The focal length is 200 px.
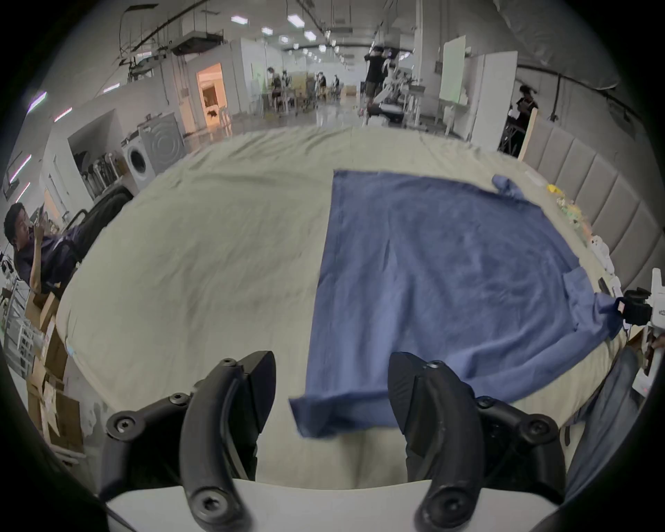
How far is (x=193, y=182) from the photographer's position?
0.457 meters

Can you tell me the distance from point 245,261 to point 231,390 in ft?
0.704

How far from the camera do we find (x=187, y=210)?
1.161ft

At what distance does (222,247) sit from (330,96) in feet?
22.367

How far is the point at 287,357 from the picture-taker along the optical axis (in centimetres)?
17.4

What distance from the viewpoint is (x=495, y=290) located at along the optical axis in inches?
8.31

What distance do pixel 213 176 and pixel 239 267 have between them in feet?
1.312

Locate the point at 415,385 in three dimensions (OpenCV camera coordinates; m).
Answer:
(0.037, 0.053, 0.073)

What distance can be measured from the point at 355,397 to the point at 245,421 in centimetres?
11.4

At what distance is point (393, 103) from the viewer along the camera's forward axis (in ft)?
9.424

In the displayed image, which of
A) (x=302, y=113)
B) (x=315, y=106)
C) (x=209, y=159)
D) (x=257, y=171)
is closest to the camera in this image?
(x=257, y=171)

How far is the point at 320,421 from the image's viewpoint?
0.434 feet

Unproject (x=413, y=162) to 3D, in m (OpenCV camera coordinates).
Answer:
(0.227, -0.293, 0.474)

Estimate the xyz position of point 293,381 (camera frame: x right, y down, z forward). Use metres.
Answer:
(-0.036, 0.105, 0.160)

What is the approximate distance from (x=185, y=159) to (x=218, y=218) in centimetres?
76.0

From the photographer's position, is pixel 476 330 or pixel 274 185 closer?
pixel 476 330

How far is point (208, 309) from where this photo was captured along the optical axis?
0.674 ft

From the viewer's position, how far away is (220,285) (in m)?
0.227

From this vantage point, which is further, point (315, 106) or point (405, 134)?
point (315, 106)

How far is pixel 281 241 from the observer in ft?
0.898

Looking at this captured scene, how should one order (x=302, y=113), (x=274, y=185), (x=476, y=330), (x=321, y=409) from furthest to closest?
(x=302, y=113), (x=274, y=185), (x=476, y=330), (x=321, y=409)

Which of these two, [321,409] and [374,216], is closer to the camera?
[321,409]

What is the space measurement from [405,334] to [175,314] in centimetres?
27.9
